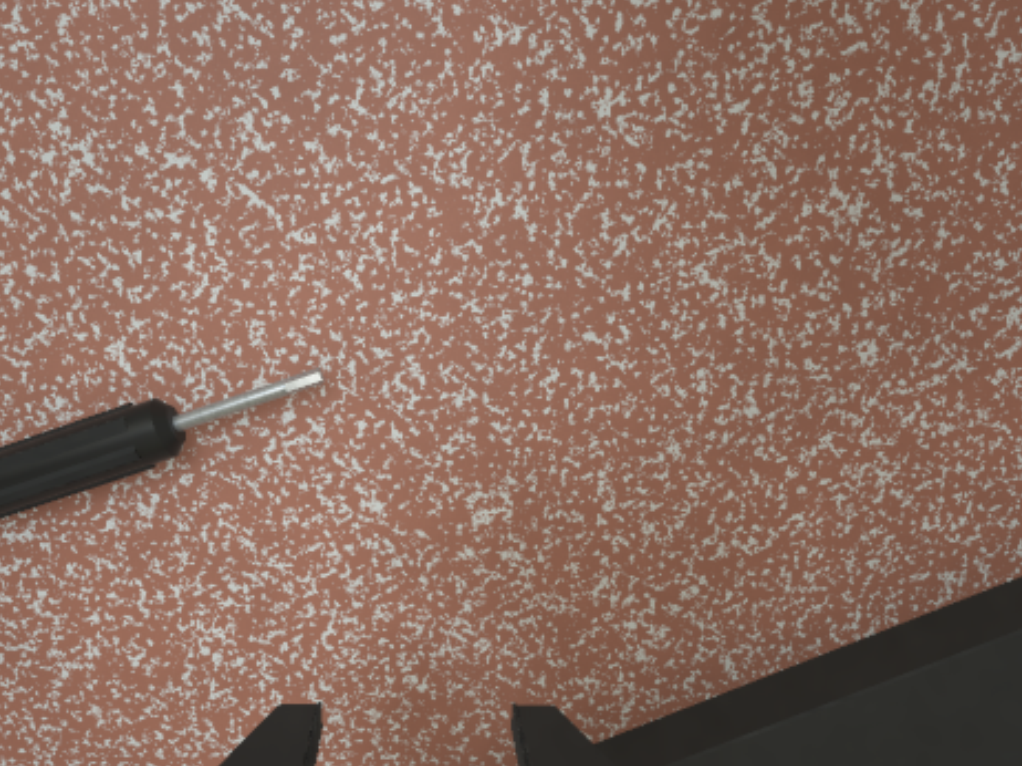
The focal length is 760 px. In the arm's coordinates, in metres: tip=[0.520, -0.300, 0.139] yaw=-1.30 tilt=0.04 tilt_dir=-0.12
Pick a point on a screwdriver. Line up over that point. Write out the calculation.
Screwdriver: pixel (78, 457)
Spot straight below the gripper: (410, 532)
Offset right in the picture: about -0.088 m
Offset up in the picture: about 0.028 m
Picture right, in the arm's axes = (cos(yaw), sin(yaw)) = (cos(-1.30), sin(-1.30)) = (0.267, -0.964)
Picture up, in the arm's axes = (-sin(yaw), cos(yaw)) = (0.964, 0.267)
Move = offset right * picture right + offset up * picture up = -0.088 * (0.267, -0.964) + 0.028 * (0.964, 0.267) = (0.003, 0.092) m
New position = tip + move = (0.520, -0.300) + (0.003, 0.092) = (0.523, -0.208) m
Distance to move = sqrt(0.003^2 + 0.092^2) = 0.092 m
Lined up before the move (within 0.02 m)? 0.092 >= 0.02, so no
